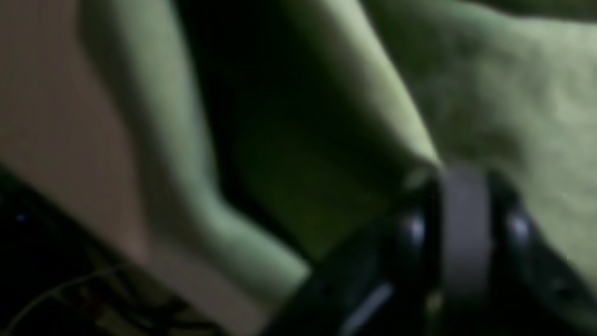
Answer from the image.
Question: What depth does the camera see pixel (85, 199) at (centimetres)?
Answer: approx. 16.0 cm

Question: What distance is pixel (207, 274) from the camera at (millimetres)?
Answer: approx. 149 mm

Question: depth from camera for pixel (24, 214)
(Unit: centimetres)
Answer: approx. 88.0 cm

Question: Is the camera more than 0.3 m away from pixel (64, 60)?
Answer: no

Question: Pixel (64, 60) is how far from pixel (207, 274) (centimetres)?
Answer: approx. 7.1 cm

